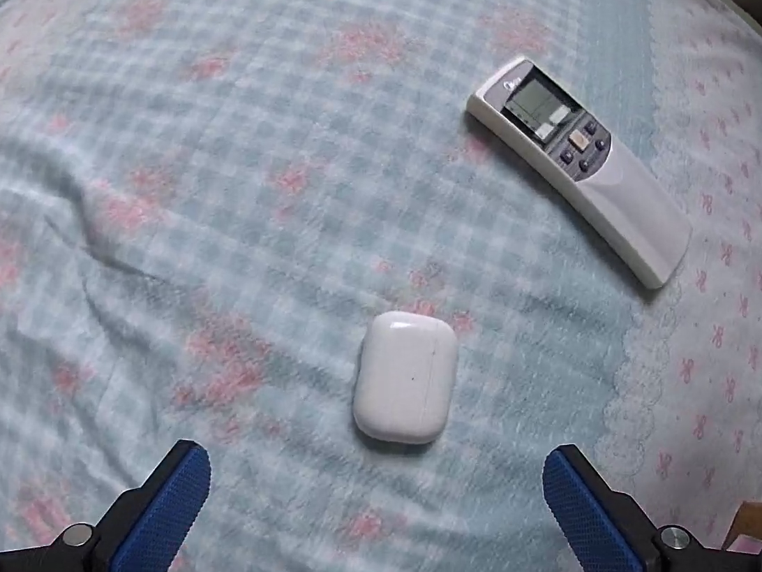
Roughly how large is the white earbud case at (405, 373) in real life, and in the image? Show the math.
True span ≈ 5.9 cm
Edge pixels: (394, 443), (416, 313)
Apparent span = √((416 − 394)² + (443 − 313)²) = 132 px
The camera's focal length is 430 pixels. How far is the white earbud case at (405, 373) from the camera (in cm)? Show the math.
Distance from the camera = focal length × true span ÷ apparent span = 430 × 5.9 ÷ 132 = 19.2 cm
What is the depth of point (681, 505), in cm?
20.8
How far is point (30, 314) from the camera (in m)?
0.183
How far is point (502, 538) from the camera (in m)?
0.198
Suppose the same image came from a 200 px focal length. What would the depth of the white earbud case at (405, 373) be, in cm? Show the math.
Distance from the camera = focal length × true span ÷ apparent span = 200 × 5.9 ÷ 132 = 8.9 cm
